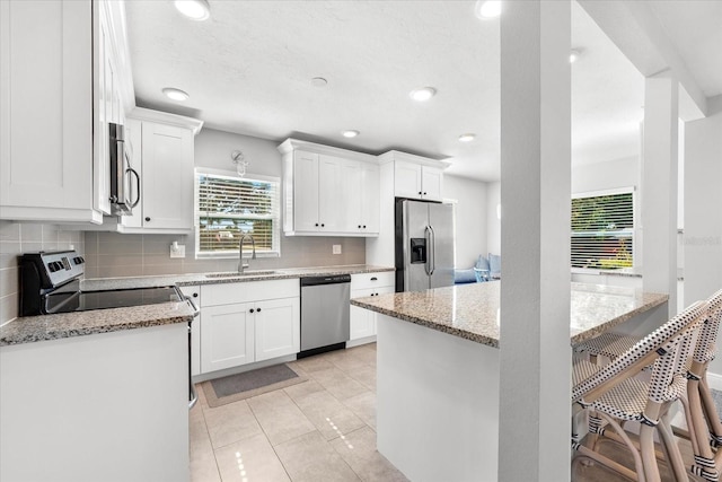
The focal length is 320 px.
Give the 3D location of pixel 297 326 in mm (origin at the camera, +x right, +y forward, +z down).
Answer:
(-642, 3225, 864)

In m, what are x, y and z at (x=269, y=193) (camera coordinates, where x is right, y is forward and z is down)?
(-1.06, 3.70, -0.55)

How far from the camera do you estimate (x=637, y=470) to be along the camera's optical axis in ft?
3.88

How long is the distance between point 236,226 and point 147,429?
7.77 feet

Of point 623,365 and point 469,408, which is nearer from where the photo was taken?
point 623,365

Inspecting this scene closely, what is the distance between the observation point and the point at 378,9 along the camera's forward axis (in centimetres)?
166

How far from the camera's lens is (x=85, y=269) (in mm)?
2676

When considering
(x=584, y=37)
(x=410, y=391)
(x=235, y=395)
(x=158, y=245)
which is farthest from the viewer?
(x=158, y=245)

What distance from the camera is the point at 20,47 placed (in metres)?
1.12

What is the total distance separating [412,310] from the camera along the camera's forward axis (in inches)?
57.4

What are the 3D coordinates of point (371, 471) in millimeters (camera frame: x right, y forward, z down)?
(56, 1687, 1213)

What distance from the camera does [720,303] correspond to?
1318 mm

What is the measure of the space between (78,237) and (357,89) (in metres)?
2.45

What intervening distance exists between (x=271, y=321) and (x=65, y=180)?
2138mm

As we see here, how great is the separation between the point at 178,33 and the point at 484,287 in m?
2.45

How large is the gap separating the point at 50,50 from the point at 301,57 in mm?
1282

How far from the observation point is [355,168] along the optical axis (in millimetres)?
3986

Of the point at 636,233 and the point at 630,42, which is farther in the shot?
the point at 636,233

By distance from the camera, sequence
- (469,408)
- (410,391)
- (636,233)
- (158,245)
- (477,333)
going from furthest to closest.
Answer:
1. (636,233)
2. (158,245)
3. (410,391)
4. (469,408)
5. (477,333)

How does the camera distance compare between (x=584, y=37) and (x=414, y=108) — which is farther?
(x=414, y=108)

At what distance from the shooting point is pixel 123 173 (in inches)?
63.5

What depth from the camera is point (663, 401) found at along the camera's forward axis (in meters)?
1.10

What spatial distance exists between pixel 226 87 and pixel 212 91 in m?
0.15
